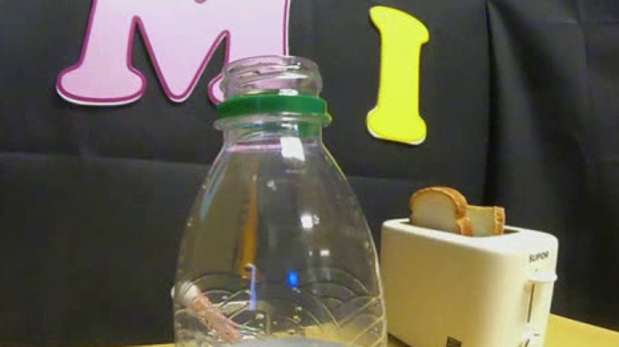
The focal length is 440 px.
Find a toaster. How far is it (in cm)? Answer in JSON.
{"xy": [467, 285], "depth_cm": 40.3}
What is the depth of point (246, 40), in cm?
59.1
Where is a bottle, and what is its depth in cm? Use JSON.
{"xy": [277, 275], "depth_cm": 10.0}
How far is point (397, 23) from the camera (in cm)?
78.3
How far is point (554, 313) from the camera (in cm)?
89.8
